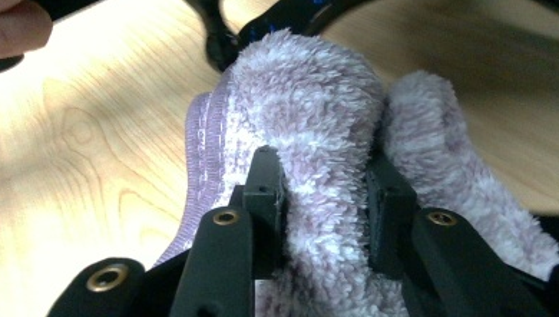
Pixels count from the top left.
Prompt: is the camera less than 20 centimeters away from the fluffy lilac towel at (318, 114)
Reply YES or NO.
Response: YES.

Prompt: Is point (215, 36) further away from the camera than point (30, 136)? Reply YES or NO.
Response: NO.

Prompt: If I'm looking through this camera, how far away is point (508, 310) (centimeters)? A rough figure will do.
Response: 5

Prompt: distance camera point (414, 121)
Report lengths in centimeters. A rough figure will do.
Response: 10

